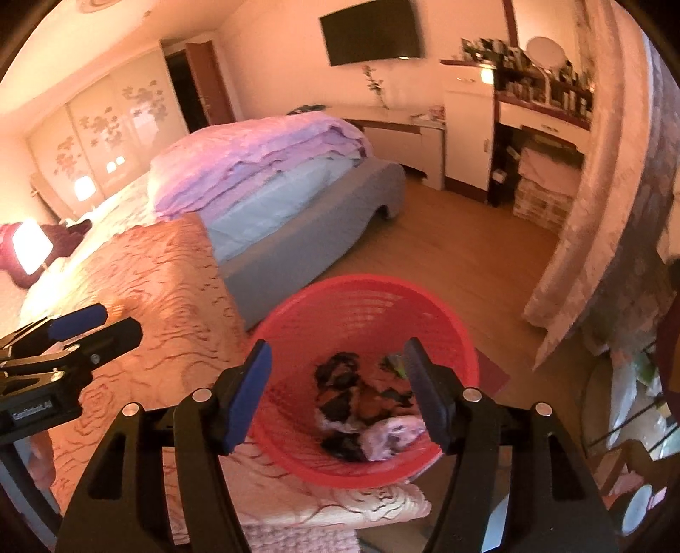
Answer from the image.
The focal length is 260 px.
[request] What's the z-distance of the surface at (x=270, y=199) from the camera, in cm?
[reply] 87 centimeters
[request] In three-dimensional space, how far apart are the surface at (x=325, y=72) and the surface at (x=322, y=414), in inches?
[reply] 104 inches
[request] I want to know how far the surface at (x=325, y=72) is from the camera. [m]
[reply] 1.89 meters
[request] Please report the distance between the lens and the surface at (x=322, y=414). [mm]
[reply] 304 millimeters
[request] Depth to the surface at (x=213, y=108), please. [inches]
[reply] 116 inches
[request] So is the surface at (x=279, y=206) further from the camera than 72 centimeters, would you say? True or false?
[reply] true
